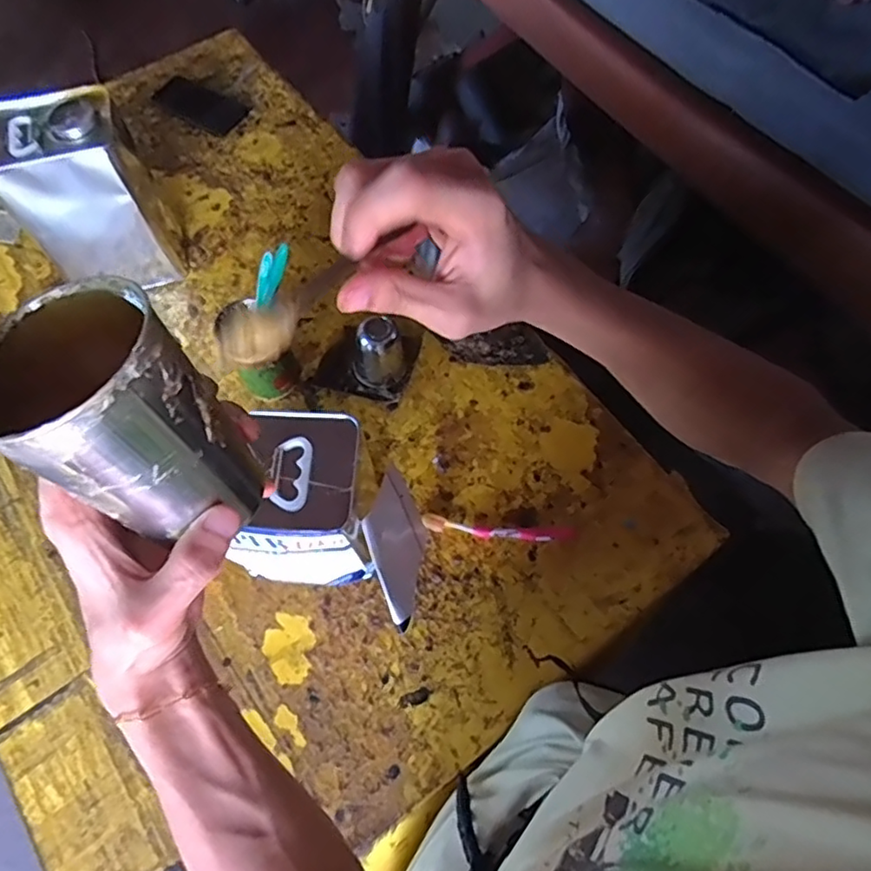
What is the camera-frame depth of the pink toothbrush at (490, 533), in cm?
71.4
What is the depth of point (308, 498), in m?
0.555
